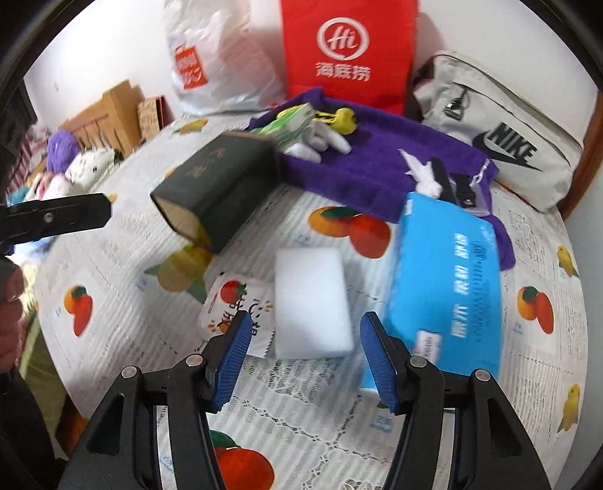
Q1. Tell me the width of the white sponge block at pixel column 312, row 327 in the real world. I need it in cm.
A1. 4.9 cm

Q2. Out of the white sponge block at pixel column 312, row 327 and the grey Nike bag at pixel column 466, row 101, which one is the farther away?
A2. The grey Nike bag

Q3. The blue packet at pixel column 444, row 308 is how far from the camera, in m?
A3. 0.117 m

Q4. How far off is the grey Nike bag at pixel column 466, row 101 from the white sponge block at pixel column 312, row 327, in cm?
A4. 39.2 cm

